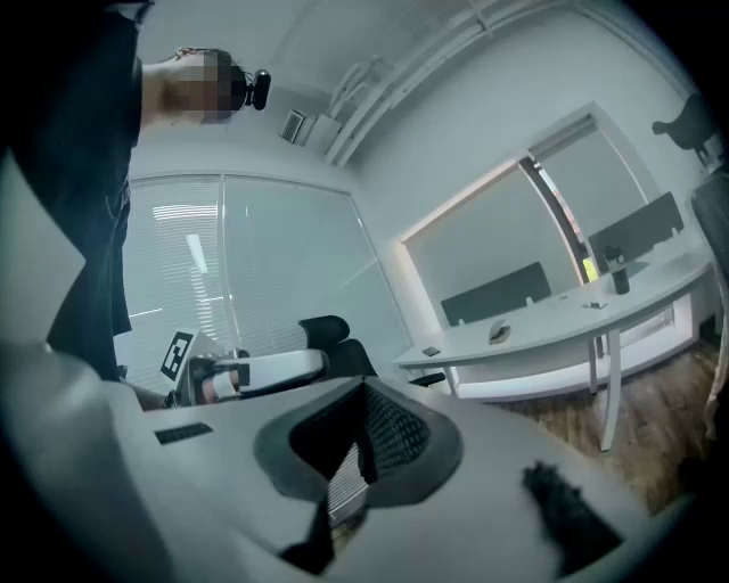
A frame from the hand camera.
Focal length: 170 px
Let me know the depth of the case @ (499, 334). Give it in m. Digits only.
0.709

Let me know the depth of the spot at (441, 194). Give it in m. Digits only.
1.279

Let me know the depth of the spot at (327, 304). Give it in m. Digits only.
1.097

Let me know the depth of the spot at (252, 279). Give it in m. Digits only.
0.865

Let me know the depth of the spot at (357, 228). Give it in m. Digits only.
1.541

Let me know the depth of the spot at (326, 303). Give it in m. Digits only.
1.094

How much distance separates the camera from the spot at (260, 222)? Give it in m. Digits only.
1.000

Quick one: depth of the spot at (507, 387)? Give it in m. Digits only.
1.133

